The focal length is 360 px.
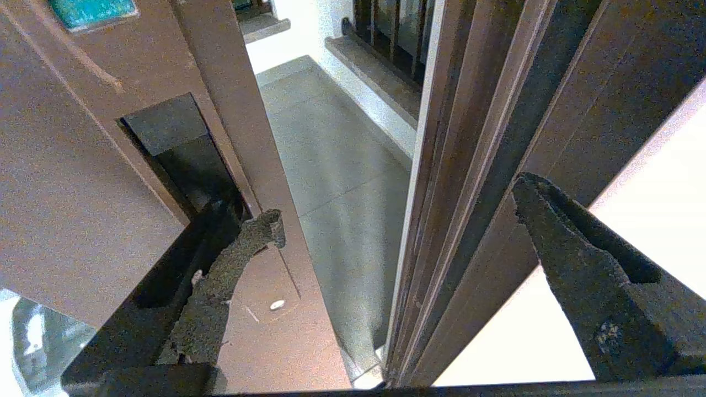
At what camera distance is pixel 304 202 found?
1.433 metres

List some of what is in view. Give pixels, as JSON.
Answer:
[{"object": "recessed handle", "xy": [182, 159]}, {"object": "jamb", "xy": [469, 165]}]
